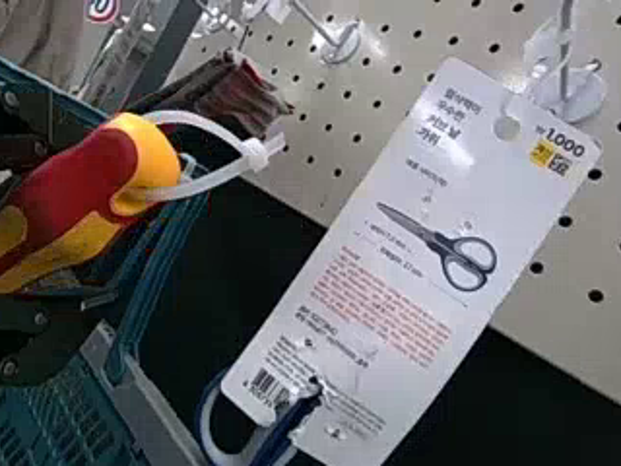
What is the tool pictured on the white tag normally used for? Cutting things such as paper
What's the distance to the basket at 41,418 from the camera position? ~246 mm
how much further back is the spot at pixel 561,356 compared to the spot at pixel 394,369 ~47 mm
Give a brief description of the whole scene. A white tag with Korean text and a picture of scissors hangs in front of a light pegboard with metal hooks. On the left are a red and yellow object with a clear plastic tie around it and a teal basket. Part of a blue and grey handle shows at the bottom of the tag.
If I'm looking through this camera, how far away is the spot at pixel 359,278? ~179 mm
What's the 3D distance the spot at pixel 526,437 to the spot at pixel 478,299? ~110 mm
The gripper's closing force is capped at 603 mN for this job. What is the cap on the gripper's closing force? The closing force is capped at 603 mN.
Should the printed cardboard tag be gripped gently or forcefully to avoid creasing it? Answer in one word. Gently
